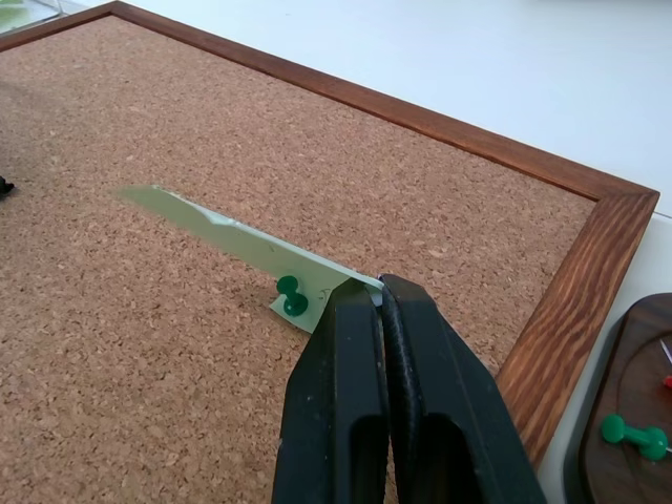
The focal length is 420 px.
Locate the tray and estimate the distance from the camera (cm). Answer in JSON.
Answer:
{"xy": [618, 393], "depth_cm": 11.6}

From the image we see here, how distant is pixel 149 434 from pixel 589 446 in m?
0.117

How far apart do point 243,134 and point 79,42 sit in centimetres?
18.4

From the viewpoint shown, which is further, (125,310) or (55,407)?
(125,310)

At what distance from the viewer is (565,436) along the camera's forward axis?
0.377 feet

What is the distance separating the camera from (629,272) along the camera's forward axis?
15.1cm

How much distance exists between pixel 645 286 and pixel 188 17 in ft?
1.162

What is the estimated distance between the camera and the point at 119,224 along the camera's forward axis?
165mm

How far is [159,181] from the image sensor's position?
0.183 m

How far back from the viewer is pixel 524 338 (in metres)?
0.127

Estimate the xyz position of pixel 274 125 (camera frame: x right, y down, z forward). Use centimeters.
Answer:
(-2.9, -6.5, 21.2)

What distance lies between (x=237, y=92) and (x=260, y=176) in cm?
8.0

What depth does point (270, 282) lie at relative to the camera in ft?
0.471

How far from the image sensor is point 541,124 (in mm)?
218

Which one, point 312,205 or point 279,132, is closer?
point 312,205

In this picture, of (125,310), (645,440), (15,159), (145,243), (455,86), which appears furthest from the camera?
(455,86)

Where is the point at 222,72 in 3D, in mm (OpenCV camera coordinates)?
(-67, -111, 253)

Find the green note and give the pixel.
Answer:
[236,238]

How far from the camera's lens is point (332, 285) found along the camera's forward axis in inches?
4.32
